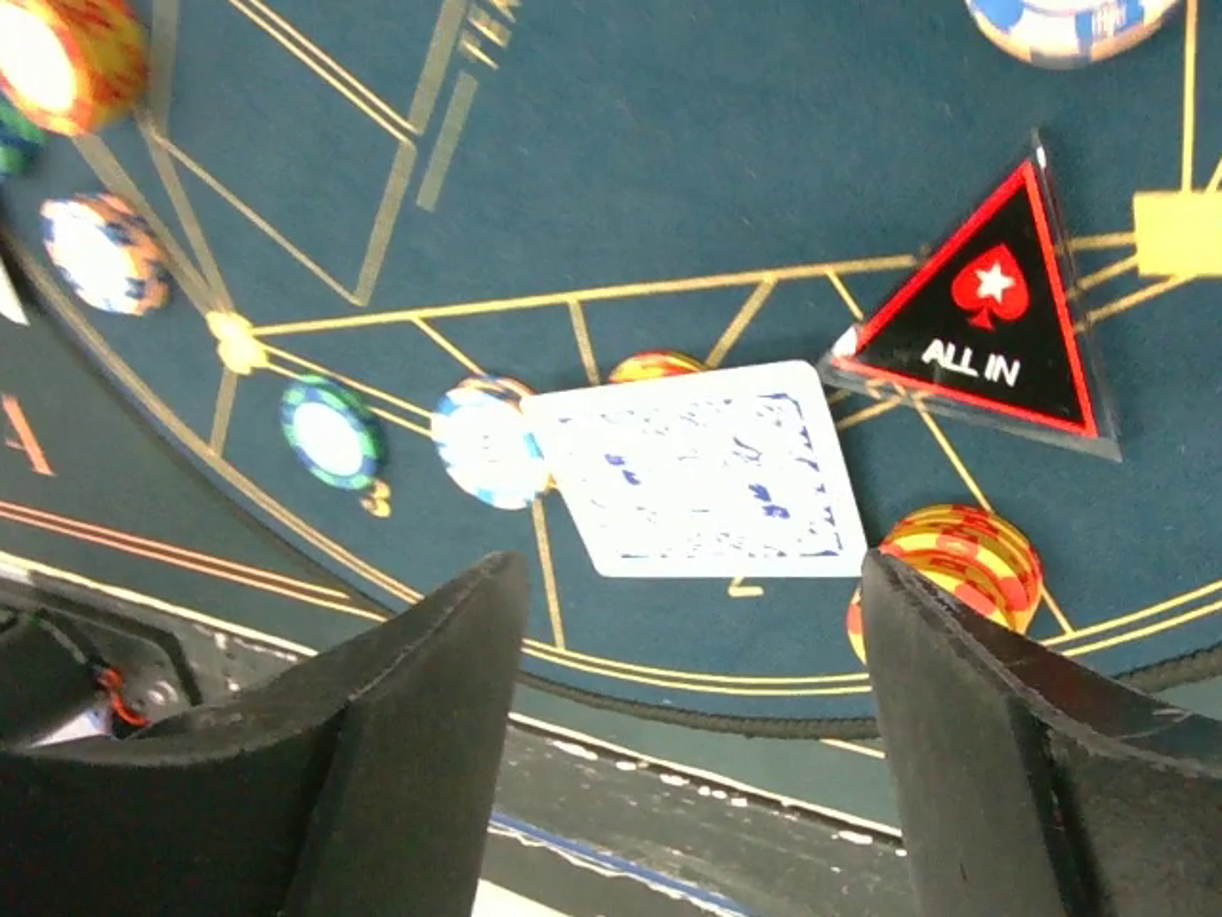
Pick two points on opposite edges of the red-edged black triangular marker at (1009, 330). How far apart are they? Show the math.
True size ≈ 4.9 cm
Edges: (933, 254), (1100, 421)
Size in the image = √((1100 - 933)² + (421 - 254)²) = 236 px
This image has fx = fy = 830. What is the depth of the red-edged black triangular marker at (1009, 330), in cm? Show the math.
Depth = focal length × true size / size in the image = 830 × 4.9 / 236 = 17.2 cm
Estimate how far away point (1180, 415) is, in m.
0.172
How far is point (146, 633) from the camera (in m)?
0.440
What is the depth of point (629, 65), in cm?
18.8
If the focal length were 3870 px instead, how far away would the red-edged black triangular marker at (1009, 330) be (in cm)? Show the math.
Depth = focal length × true size / size in the image = 3870 × 4.9 / 236 = 80.4 cm
